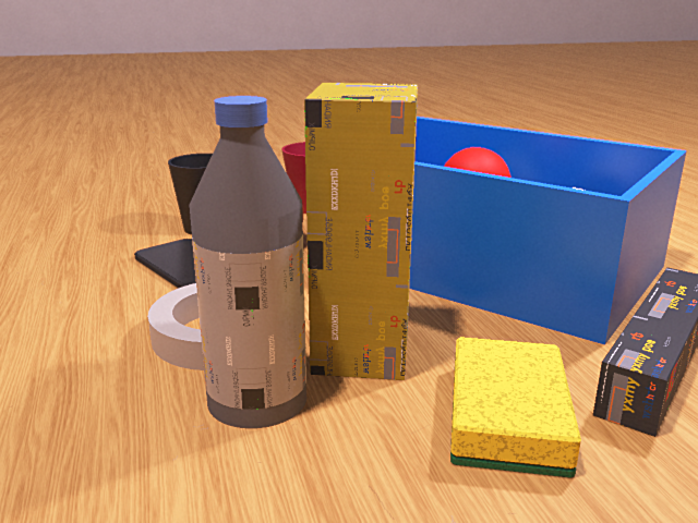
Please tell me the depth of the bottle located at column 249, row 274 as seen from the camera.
0.395 m
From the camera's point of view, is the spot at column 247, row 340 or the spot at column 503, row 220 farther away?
The spot at column 503, row 220
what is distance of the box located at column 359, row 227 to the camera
0.448 m
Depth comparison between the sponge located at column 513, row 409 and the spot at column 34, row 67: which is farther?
The spot at column 34, row 67
